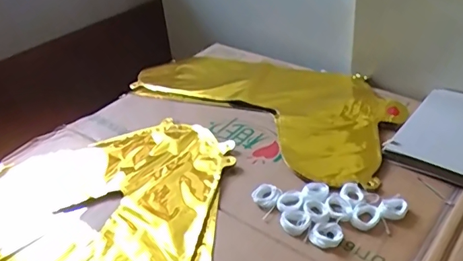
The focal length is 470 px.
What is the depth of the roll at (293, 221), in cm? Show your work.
Edge pixels: (279, 221), (311, 221)
True span ≈ 3.1 cm
Span in pixels = 311 - 279 = 32 px
Depth = focal length * true span / span in pixels = 470 * 3.1 / 32 = 45.5 cm
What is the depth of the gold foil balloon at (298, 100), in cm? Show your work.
Edge pixels: (131, 84), (379, 186)
True span ≈ 38.0 cm
Span in pixels = sqrt((379 - 131)^2 + (186 - 84)^2) = 268 px
Depth = focal length * true span / span in pixels = 470 * 38.0 / 268 = 66.6 cm
